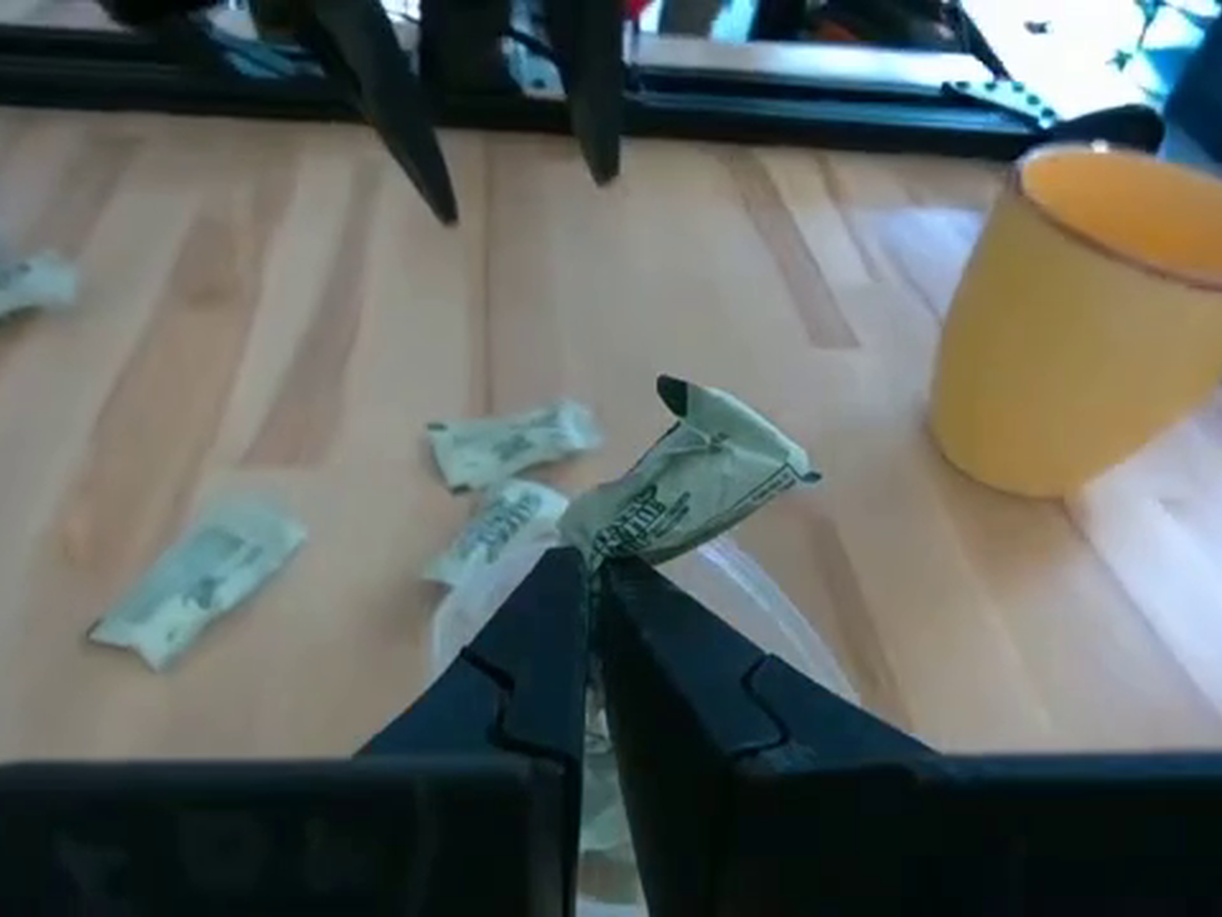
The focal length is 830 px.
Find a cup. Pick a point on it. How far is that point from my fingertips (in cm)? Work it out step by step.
Where the fingertips would meet: pixel (607, 598), depth ~ 10.9 cm
Cup: pixel (1131, 291), depth ~ 23.2 cm
Ahead = object depth - fingertip depth = 23.2 - 10.9 = 12.3 cm
Right of the fingertips ~ 16.1 cm
Down from the fingertips ~ -6.5 cm
Distance = sqrt(ahead**2 + right**2 + down**2) = sqrt(12.3**2 + 16.1**2 + (-6.5)**2) = 21.3 cm
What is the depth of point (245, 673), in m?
0.232
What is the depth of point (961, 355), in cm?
29.1
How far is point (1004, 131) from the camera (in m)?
0.513
